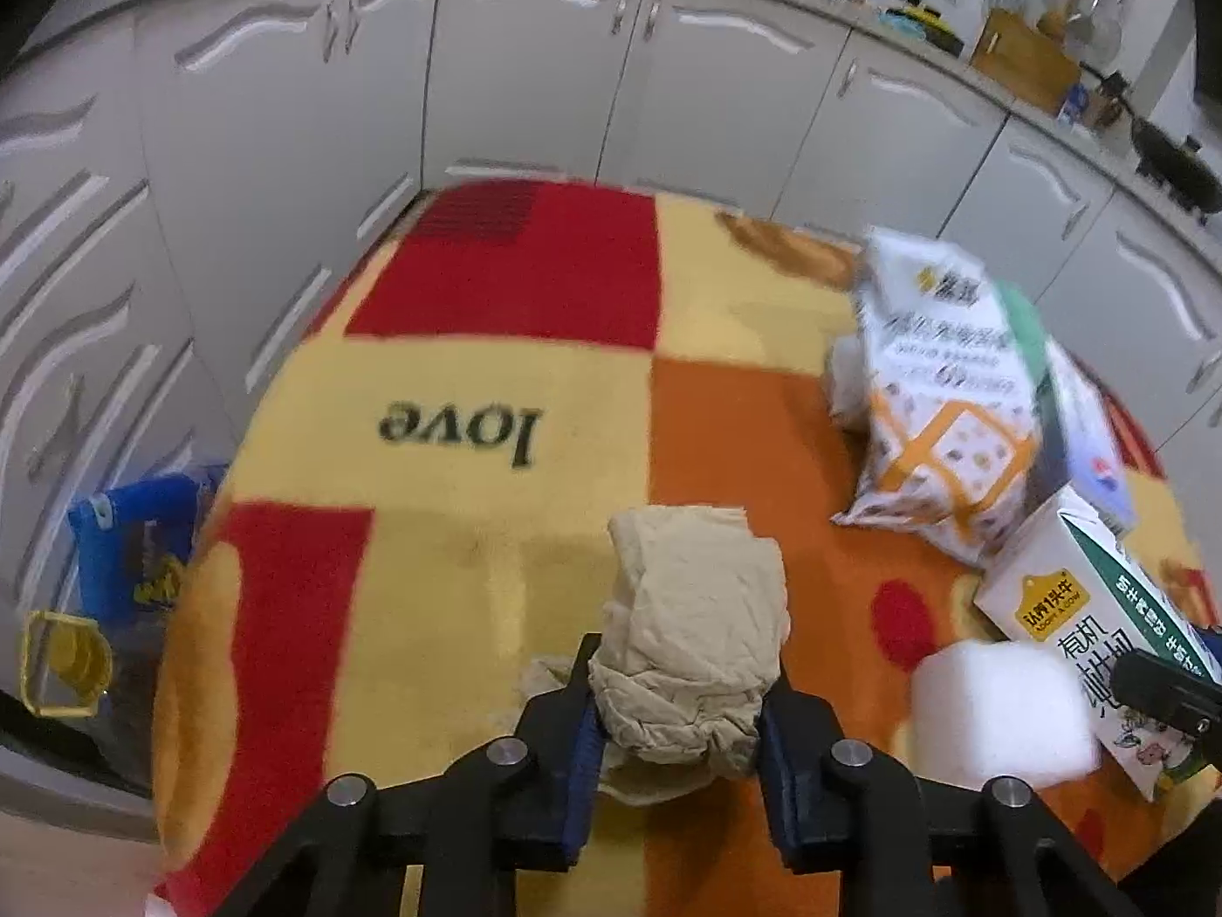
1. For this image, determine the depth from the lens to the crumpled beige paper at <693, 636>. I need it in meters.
About 0.094 meters.
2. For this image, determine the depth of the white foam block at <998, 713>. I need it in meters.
About 0.120 meters.
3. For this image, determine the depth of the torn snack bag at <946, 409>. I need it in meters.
About 0.178 meters.
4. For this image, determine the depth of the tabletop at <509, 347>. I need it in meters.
About 0.190 meters.
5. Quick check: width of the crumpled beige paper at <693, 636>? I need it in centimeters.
About 3.4 centimeters.
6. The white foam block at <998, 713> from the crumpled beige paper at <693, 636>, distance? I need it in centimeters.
About 9.3 centimeters.
